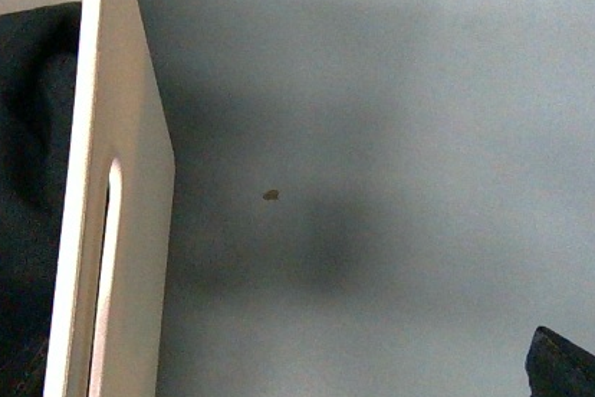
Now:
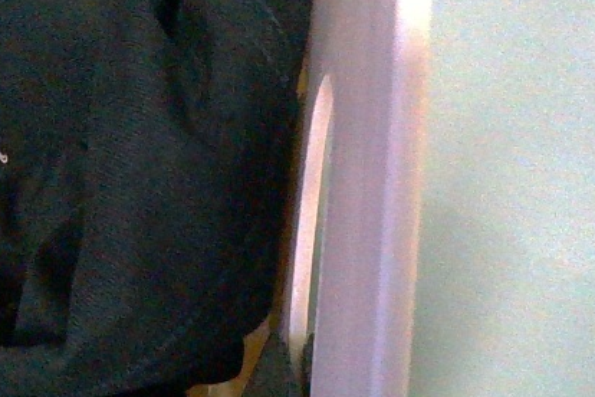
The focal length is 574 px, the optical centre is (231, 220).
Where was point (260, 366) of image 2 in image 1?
on the gripper
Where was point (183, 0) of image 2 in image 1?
moved
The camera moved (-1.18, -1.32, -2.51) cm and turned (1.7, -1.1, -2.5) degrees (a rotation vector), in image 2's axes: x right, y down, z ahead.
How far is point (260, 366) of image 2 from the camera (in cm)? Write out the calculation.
Match in image 1: it moves with the camera, so can't triangulate
Depth by eye ≈ 8.4 cm
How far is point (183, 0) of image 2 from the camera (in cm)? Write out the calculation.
Match in image 1: it moved, so can't triangulate
Depth by eye ≈ 13.0 cm
